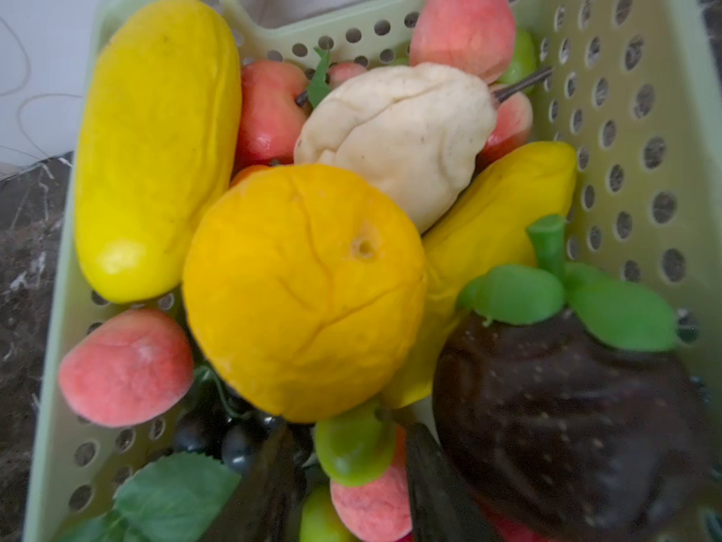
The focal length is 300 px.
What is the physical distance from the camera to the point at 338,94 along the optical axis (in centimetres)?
11.5

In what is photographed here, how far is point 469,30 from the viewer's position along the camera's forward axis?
0.114 metres

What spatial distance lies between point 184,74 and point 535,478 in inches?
6.37

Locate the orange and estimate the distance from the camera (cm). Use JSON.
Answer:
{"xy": [306, 290], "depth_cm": 7.6}

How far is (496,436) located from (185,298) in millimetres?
85

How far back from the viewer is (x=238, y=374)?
0.079m

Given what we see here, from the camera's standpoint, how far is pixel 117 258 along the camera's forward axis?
10.8cm

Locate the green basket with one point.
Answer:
[714,140]

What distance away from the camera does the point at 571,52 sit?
0.118m

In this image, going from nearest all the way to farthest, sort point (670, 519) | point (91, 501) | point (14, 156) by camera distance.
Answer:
point (670, 519)
point (91, 501)
point (14, 156)

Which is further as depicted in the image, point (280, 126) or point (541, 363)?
point (280, 126)

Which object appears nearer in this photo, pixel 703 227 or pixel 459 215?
pixel 703 227

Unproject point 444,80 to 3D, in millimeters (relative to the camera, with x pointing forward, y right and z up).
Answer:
(103, 28, 60)

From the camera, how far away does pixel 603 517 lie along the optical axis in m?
0.061

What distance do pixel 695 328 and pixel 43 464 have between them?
0.206 m

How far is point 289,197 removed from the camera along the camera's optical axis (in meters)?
0.077

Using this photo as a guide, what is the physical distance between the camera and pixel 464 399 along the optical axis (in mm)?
77

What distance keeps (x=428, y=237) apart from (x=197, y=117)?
9.9 centimetres

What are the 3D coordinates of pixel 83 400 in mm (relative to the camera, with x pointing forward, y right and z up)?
(99, -95, -41)
